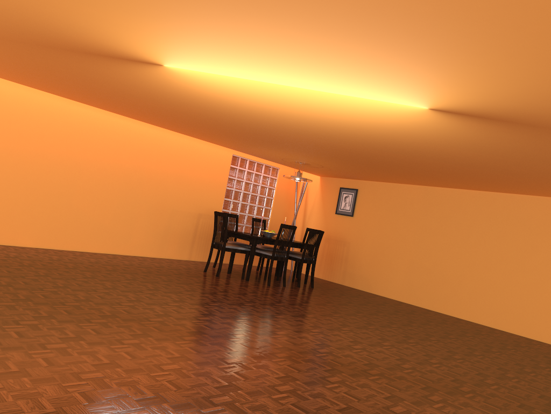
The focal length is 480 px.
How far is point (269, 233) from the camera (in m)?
6.654
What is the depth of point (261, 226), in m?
6.428
